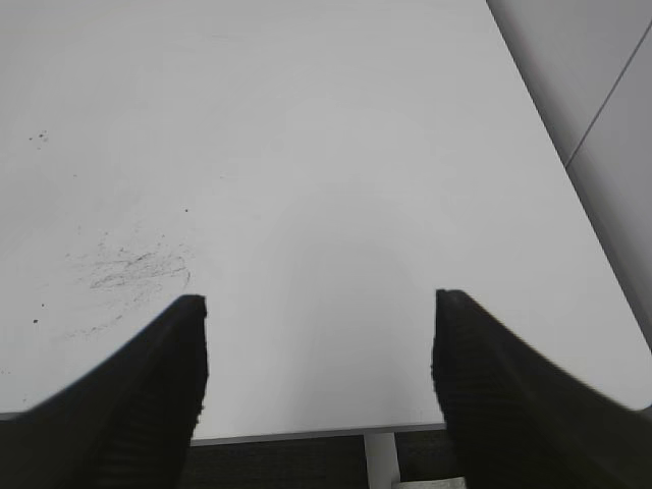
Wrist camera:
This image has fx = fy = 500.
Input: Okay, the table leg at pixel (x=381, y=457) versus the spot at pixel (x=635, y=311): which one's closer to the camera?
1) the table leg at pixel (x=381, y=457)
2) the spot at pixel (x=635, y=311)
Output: 2) the spot at pixel (x=635, y=311)
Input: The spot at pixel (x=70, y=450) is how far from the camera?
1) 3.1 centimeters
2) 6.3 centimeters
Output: 2) 6.3 centimeters
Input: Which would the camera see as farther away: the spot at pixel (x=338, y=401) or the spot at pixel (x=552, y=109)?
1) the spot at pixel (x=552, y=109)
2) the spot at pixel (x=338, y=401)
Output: 1) the spot at pixel (x=552, y=109)
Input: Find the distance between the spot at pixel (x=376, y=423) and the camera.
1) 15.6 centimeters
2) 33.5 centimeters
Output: 2) 33.5 centimeters
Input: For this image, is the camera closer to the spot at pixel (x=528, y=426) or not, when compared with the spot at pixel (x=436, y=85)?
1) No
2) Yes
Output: 2) Yes
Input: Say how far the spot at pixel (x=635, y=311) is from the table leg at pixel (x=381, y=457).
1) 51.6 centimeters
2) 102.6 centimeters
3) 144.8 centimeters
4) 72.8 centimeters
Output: 4) 72.8 centimeters
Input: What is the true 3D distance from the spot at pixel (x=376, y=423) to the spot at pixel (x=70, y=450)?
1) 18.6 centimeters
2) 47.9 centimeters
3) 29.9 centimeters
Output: 3) 29.9 centimeters
